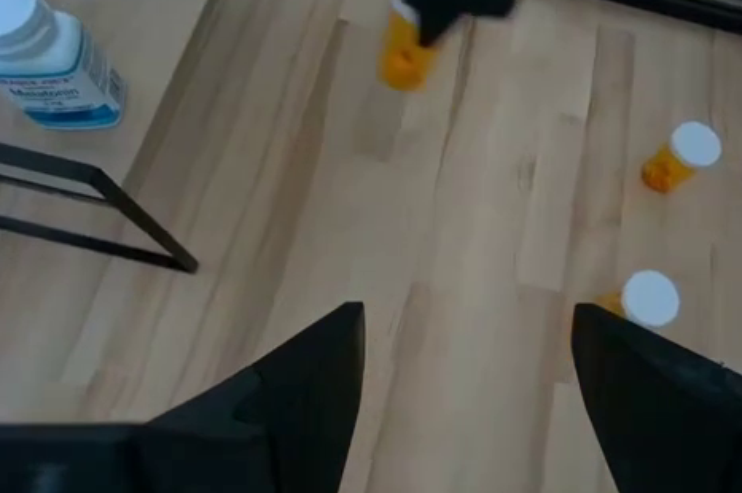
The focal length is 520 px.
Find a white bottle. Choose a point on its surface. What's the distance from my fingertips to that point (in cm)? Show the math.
Where the fingertips would meet: at (478, 332), depth ≈ 11.0 cm
White bottle: at (35, 53), depth ≈ 25.2 cm
Forward = object depth - fingertip depth = 25.2 - 11.0 = 14.2 cm
Right of the fingertips ≈ -20.5 cm
Down from the fingertips ≈ -11.3 cm
Distance = √(forward² + right² + down²) = √(14.2² + (-20.5)² + (-11.3)²) = 27.4 cm
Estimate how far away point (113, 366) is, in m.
0.409
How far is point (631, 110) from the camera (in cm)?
54.9
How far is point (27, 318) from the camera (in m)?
0.413
